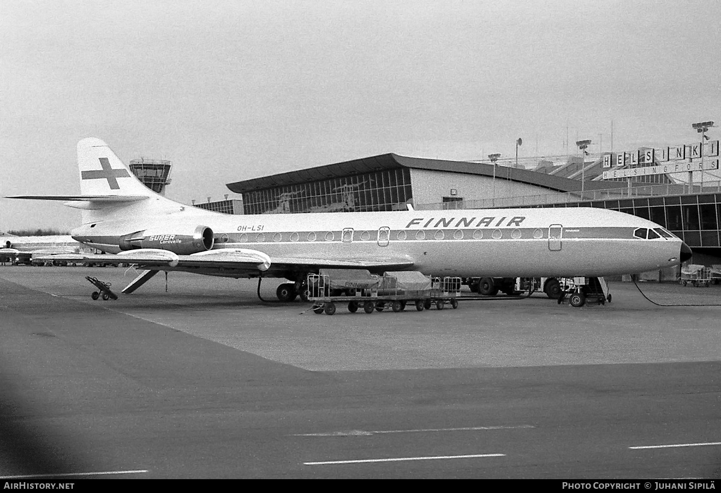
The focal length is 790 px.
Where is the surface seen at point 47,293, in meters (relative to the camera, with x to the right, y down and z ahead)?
(-15.32, 2.31, 38.66)

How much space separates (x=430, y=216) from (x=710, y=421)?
2205 centimetres

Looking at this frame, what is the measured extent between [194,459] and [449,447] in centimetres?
264

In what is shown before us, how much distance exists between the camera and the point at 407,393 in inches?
463

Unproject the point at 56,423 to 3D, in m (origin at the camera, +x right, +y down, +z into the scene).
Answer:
(-3.65, 2.12, 9.45)

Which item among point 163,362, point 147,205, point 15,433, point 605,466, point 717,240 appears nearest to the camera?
point 605,466

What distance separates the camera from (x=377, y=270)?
31.2 metres

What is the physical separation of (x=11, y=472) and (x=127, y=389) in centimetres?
473

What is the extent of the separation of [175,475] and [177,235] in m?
27.5

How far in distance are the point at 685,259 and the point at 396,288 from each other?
1035 cm

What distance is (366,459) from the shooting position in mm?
7809

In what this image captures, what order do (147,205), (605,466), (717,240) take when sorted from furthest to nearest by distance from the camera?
(717,240) > (147,205) > (605,466)

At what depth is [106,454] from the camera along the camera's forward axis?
25.9 ft

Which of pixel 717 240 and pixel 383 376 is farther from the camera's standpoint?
pixel 717 240

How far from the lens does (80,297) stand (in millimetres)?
35750

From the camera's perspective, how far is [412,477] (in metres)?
7.16

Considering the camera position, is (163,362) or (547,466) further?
(163,362)

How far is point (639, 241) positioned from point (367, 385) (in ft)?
59.6

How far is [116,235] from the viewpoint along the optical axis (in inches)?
1417

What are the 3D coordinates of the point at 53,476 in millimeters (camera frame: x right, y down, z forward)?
(-2743, 2051, 7043)

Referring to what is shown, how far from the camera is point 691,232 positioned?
51812mm

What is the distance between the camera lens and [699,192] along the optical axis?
53.7 meters

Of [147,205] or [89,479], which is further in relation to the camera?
[147,205]
